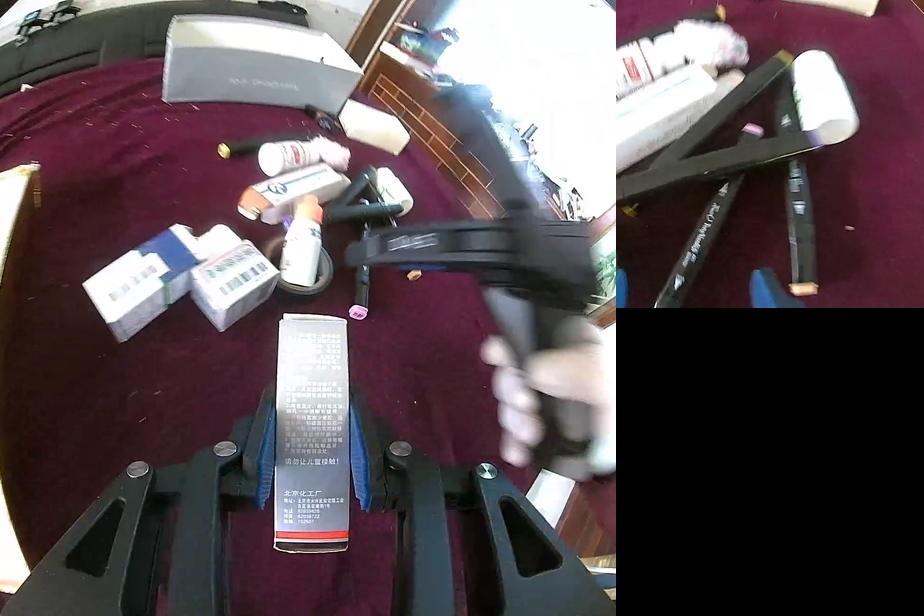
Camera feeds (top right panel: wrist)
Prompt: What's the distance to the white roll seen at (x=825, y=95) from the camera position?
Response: roughly 181 mm

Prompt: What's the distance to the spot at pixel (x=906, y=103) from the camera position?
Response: roughly 235 mm

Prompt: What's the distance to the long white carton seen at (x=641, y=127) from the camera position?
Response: roughly 172 mm

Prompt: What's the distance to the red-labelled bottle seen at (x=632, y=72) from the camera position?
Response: roughly 191 mm

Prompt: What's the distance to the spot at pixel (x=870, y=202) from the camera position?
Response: roughly 187 mm

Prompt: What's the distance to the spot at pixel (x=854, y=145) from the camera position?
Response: roughly 205 mm

